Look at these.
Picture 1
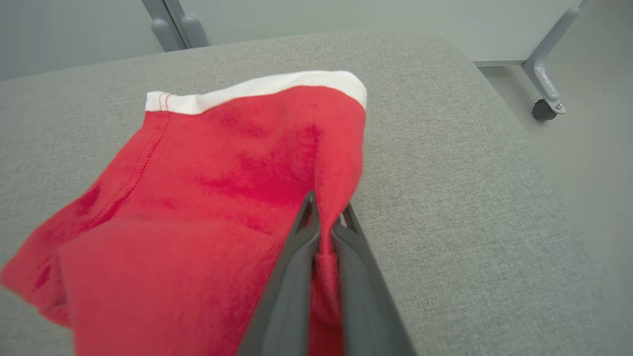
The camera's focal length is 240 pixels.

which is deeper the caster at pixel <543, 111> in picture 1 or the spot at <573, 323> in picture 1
the caster at pixel <543, 111> in picture 1
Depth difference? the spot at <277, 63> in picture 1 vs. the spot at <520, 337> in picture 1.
0.113 m
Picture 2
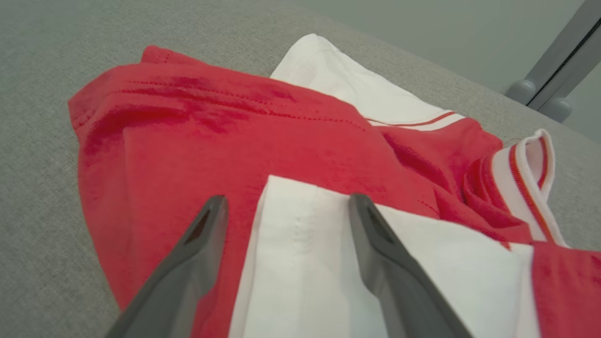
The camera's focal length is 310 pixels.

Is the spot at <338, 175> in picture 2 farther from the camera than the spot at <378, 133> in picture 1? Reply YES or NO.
NO
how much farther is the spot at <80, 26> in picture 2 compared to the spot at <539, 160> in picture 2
0.082 m
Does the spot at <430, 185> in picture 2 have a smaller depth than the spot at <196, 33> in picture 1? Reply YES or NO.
YES
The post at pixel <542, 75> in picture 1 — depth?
0.771 m
